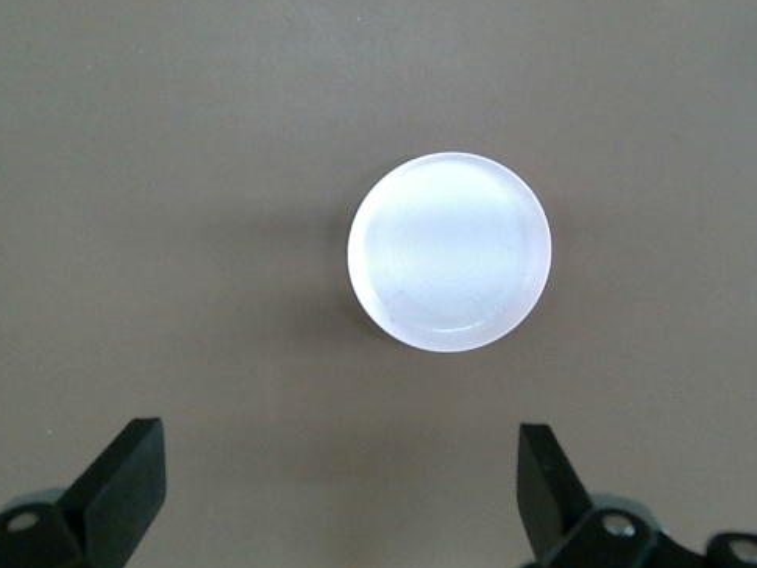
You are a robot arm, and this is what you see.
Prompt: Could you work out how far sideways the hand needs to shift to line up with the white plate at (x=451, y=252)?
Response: Right by 8 cm

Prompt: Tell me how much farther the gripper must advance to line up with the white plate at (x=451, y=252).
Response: 40 cm

